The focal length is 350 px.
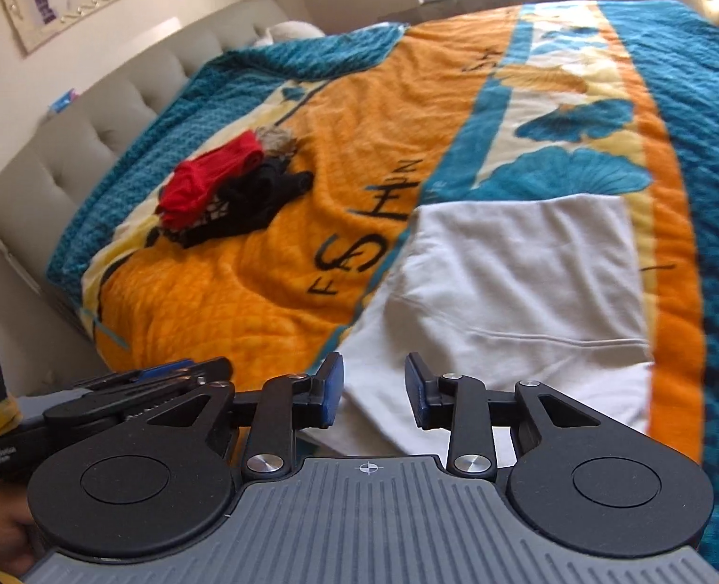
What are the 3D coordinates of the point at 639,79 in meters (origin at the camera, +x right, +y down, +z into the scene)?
(0.474, -0.360, 0.369)

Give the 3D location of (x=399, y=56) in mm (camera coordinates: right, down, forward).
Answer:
(123, -771, 962)

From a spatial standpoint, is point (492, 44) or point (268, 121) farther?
point (268, 121)

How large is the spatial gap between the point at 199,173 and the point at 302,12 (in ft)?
6.80

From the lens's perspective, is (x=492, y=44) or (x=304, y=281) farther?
(x=492, y=44)

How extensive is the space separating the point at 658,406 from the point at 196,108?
1.43 meters

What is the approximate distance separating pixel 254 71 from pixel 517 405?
145.1 cm

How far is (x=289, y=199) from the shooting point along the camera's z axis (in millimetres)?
521

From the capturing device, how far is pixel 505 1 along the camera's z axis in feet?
4.24

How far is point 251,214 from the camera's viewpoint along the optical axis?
1.729 ft

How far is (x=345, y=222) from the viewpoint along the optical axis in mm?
415

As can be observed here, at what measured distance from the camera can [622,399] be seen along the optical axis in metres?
0.17

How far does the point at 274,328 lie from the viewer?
0.34 m

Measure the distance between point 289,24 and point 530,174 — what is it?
62.46 inches

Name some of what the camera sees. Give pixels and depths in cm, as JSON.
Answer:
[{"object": "pale grey sweatshirt", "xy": [516, 286], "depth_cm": 25.9}]

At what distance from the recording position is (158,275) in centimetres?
45.7

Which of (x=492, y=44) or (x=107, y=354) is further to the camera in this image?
(x=492, y=44)

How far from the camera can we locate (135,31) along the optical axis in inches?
42.56
